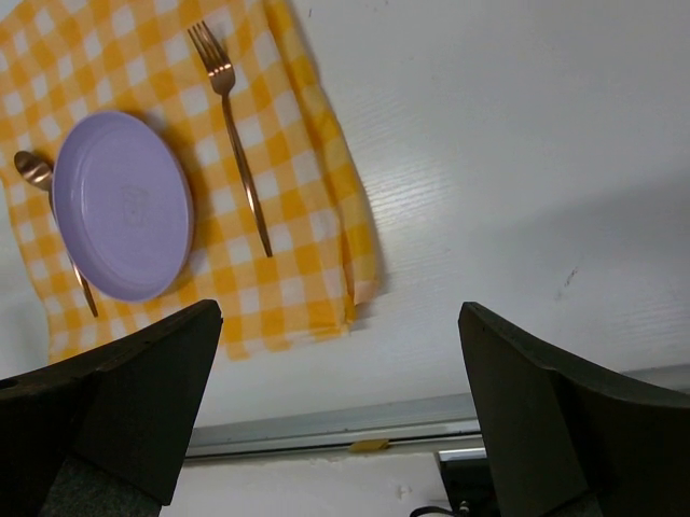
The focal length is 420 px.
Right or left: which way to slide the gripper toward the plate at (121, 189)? Left, that's it.
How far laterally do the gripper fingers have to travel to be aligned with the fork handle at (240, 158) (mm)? It comes to 101 millimetres to the left.
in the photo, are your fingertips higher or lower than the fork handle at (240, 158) The fingertips are lower in the photo.
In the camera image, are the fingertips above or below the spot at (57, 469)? In the camera image, the fingertips are above the spot at (57, 469).
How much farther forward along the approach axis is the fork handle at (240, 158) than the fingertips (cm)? I'd say 23.7 centimetres.
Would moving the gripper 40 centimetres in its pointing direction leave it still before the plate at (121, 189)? No
